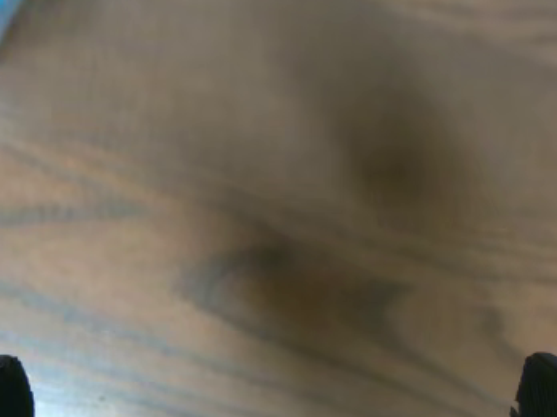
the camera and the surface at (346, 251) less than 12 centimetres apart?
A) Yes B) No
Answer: B
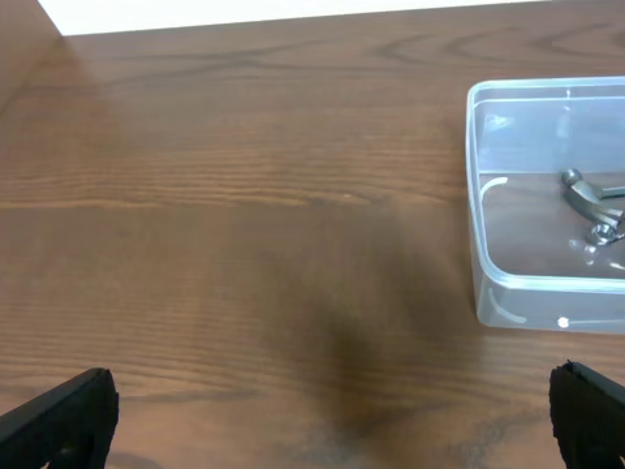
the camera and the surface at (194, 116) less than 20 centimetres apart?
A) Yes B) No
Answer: B
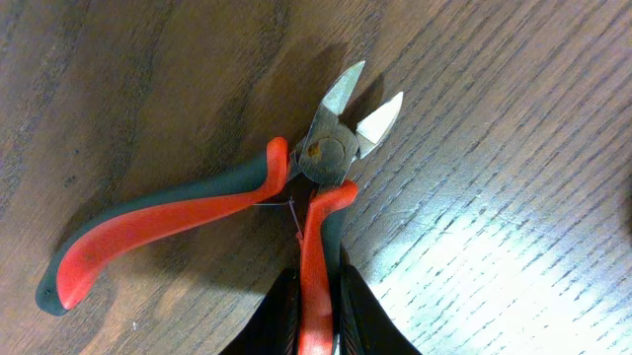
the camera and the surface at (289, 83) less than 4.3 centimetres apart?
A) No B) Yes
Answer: A
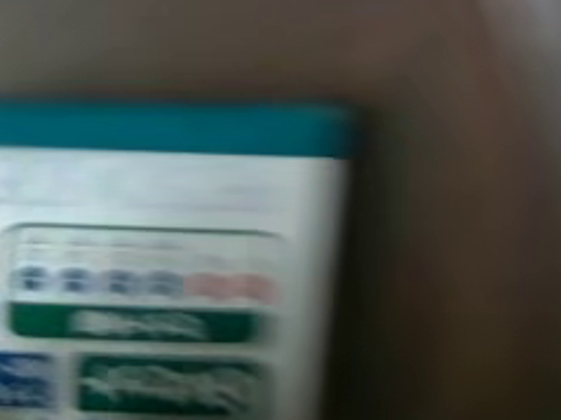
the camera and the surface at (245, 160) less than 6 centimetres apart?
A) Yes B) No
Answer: B
